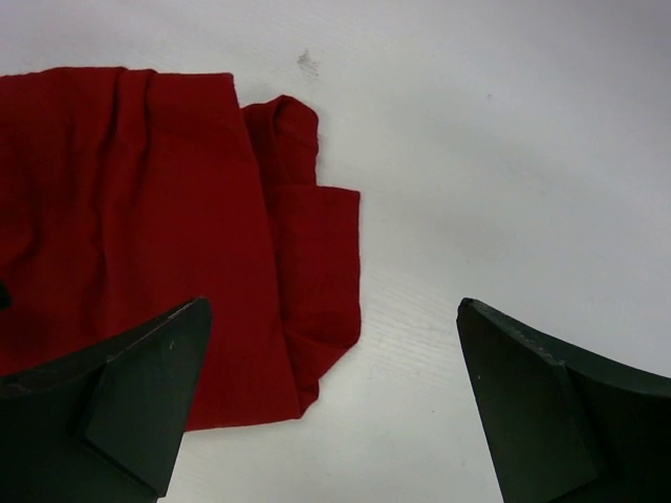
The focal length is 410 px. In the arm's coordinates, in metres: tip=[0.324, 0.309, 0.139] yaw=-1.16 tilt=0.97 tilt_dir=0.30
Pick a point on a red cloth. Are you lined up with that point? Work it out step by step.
Red cloth: at (152, 194)
Where the gripper would land if lowered straight down: (305, 302)
Error right in the image: about -0.086 m
Error up in the image: about 0.058 m
Image right, in the arm's axes = (cos(yaw), sin(yaw)) = (cos(-1.16), sin(-1.16)) = (0.399, -0.917)
Image up, in the arm's axes = (-sin(yaw), cos(yaw)) = (0.917, 0.399)
Move = error right * image right + error up * image up = -0.086 * (0.399, -0.917) + 0.058 * (0.917, 0.399) = (0.019, 0.102) m
New position = tip + move = (0.324, 0.309) + (0.019, 0.102) = (0.343, 0.411) m
Length of the move = sqrt(0.019^2 + 0.102^2) = 0.104 m
Lined up (within 0.02 m)? 0.104 >= 0.02, so no
